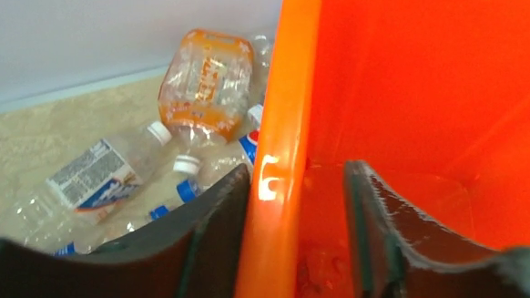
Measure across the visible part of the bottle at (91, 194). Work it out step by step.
Physical span: about 7.0 cm
Edges: (69, 163), (106, 215)
Span in the image = sqrt((106 - 69)^2 + (215 - 163)^2) = 64 px
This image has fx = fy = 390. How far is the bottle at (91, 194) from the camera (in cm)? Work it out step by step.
Distance from the camera = focal length * physical span / span in the image = 390 * 7.0 / 64 = 42.7 cm
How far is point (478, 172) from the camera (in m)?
0.36
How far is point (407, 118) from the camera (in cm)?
31.7
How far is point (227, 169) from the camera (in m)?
0.50
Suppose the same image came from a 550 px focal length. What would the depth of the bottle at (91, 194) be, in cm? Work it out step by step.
Distance from the camera = focal length * physical span / span in the image = 550 * 7.0 / 64 = 60.2 cm
